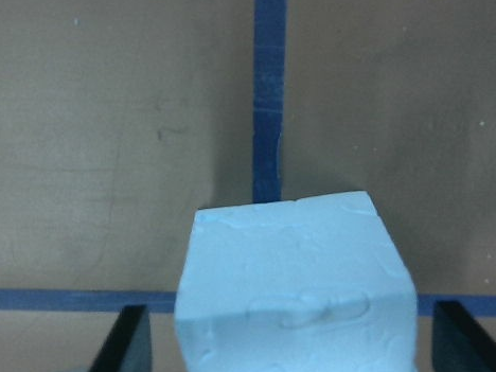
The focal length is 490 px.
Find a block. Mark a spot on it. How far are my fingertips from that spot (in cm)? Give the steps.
Where the fingertips would meet: pixel (288, 316), depth ≈ 16.0 cm
Block: pixel (298, 298), depth ≈ 12.2 cm
Ahead = object depth - fingertip depth = 12.2 - 16.0 = -3.8 cm
Right of the fingertips ≈ 0.0 cm
Down from the fingertips ≈ -1.8 cm
Distance = √(ahead² + right² + down²) = √((-3.8)² + 0.0² + (-1.8)²) = 4.2 cm
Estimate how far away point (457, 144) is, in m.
0.17
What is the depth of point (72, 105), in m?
0.16
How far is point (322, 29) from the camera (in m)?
0.15
